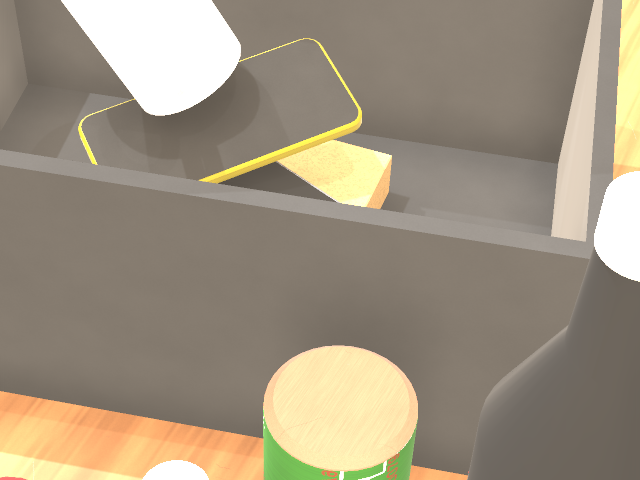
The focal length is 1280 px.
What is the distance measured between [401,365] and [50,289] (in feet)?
0.571

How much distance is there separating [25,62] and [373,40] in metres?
0.240

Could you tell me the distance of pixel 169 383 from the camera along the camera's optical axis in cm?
65.8

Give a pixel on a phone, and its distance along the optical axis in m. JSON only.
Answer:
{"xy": [232, 120], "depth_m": 0.735}

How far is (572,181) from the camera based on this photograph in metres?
0.680

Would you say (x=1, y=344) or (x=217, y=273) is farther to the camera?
(x=1, y=344)

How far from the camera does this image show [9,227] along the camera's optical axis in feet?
1.956

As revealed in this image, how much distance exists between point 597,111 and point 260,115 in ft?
0.691

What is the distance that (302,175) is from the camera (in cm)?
76.8

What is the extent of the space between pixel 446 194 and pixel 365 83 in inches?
3.45

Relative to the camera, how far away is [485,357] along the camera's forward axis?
1.953 feet

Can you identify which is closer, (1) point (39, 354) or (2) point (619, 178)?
(2) point (619, 178)

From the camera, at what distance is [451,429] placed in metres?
0.639

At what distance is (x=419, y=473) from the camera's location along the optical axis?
2.176 ft

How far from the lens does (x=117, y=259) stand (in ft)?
1.960

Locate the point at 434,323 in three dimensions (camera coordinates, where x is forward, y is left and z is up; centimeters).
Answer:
(58.6, -5.2, -3.8)

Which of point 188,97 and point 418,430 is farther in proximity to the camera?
point 188,97

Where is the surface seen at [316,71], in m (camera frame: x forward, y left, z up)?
(0.754, 0.002, 0.099)
